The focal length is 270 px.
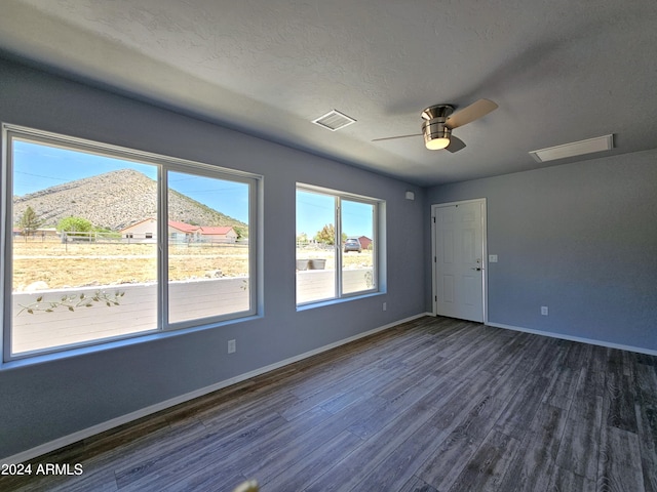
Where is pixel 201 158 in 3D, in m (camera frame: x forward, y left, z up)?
(2.51, 1.18, 0.82)

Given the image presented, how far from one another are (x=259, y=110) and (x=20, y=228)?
190 cm

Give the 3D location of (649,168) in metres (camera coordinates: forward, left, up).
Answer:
(3.32, -3.94, 0.95)

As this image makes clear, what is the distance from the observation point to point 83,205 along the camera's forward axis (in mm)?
2088

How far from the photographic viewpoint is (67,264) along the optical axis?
2.01 metres

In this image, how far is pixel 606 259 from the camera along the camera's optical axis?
141 inches

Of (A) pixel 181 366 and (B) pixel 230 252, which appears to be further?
(B) pixel 230 252

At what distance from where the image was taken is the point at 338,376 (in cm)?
280

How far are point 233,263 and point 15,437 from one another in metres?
1.82

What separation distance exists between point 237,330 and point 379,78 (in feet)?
8.24

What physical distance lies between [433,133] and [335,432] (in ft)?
8.07

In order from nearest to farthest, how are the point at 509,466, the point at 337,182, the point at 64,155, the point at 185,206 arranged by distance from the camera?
the point at 509,466, the point at 64,155, the point at 185,206, the point at 337,182

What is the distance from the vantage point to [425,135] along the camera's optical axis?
2.34 metres

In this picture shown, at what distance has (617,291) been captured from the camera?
3518 millimetres

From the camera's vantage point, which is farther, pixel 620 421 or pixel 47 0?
pixel 620 421

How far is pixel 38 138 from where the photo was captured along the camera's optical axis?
1.90 metres

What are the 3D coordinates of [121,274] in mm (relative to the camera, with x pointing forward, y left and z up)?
(2217, 1698, -232)

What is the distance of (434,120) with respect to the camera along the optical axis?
7.31ft

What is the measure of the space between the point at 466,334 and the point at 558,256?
1.74m

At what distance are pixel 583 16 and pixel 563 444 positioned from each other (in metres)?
2.59

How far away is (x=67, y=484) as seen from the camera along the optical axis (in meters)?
1.54

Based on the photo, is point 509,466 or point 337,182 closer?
point 509,466

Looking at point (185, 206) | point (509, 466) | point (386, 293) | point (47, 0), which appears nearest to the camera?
point (47, 0)
